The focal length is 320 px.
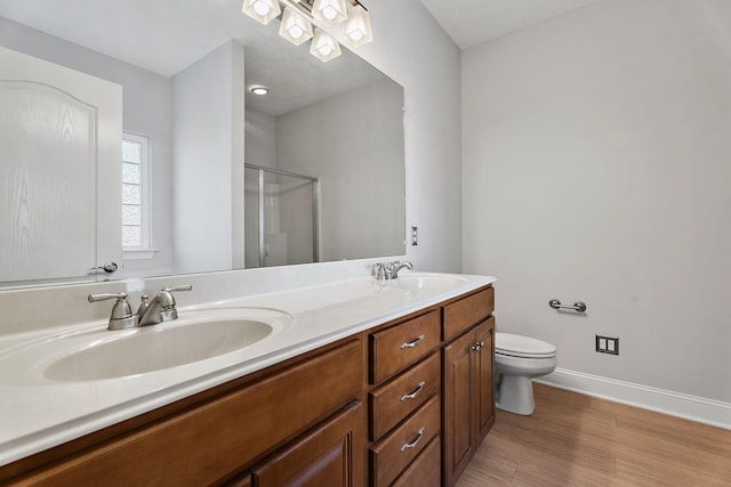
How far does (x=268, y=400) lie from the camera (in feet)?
1.87

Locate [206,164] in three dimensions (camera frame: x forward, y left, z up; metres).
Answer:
(1.02, 0.50, 0.25)

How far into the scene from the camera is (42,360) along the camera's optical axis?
57 cm

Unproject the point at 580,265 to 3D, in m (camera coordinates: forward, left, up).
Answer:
(2.22, -1.48, -0.15)

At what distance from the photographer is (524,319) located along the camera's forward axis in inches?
95.8

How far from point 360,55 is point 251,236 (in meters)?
1.11

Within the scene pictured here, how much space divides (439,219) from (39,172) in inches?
82.5

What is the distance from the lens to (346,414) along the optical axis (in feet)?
2.47

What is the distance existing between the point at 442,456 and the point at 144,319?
42.4 inches

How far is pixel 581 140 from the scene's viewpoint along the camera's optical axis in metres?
2.21

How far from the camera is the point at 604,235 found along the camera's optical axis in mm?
2131

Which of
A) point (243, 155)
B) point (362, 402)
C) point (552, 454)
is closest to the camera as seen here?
point (362, 402)

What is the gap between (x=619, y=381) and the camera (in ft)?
6.84

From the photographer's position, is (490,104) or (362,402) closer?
(362,402)

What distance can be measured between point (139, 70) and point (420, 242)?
1.68m

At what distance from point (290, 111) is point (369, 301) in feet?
2.74

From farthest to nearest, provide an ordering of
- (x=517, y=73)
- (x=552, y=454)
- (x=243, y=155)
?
1. (x=517, y=73)
2. (x=552, y=454)
3. (x=243, y=155)

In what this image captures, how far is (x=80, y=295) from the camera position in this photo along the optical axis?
78 cm

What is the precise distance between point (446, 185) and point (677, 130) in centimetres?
137

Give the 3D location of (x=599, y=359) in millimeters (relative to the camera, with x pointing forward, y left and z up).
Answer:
(2156, -1556, -776)

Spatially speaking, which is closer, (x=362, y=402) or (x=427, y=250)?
(x=362, y=402)

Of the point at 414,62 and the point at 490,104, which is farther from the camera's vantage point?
the point at 490,104

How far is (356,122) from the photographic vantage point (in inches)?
65.9
